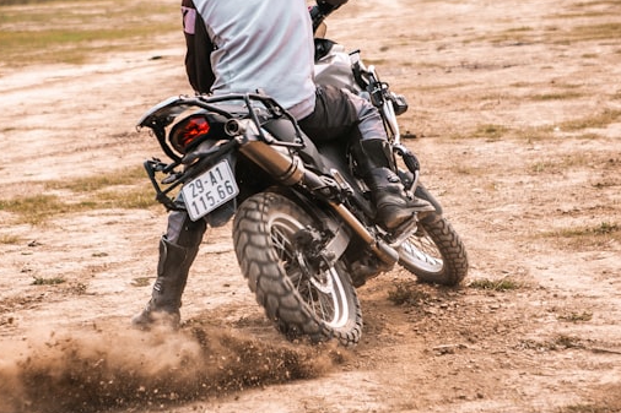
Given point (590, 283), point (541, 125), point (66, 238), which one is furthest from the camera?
point (541, 125)

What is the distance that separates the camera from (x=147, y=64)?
2059 cm

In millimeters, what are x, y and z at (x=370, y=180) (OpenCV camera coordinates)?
(297, -130, 6305)

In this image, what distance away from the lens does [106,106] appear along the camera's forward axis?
15.7 metres

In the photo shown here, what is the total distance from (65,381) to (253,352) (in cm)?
81

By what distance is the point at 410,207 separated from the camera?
631 cm

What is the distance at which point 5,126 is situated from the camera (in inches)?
568

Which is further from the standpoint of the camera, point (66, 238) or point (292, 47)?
point (66, 238)

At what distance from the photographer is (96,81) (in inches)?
730

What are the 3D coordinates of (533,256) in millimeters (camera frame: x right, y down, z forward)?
(1293, 291, 7384)

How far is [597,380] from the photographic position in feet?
16.7

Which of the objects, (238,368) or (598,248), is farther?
(598,248)

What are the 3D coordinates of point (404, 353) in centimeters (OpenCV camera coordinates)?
(42, 66, 572)

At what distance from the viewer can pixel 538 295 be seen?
6514 millimetres

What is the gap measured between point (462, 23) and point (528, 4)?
167 inches

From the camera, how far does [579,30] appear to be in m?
21.4

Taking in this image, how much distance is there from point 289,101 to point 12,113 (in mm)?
10395

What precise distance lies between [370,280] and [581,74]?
9.70 m

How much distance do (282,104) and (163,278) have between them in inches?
39.1

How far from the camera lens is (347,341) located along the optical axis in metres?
5.61

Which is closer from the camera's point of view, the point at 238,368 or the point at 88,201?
the point at 238,368

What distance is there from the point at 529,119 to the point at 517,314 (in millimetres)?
6607

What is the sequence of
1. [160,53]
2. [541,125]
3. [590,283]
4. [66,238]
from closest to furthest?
[590,283]
[66,238]
[541,125]
[160,53]
